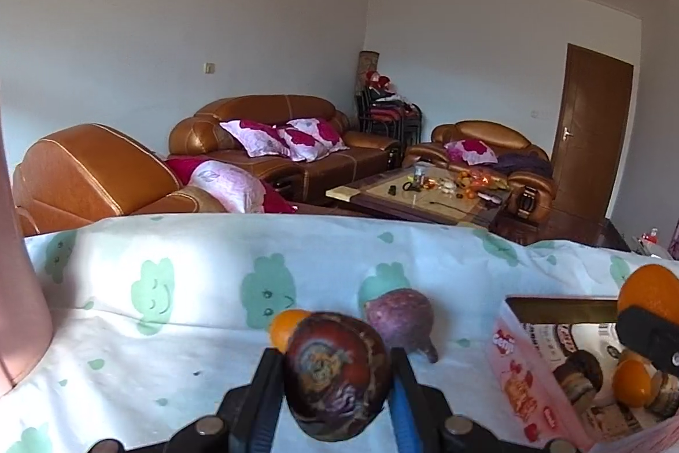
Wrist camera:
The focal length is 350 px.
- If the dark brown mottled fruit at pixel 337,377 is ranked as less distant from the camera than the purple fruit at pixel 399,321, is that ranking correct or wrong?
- Correct
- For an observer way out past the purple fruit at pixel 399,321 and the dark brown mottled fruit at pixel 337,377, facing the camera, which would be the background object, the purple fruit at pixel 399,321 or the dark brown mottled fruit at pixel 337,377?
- The dark brown mottled fruit
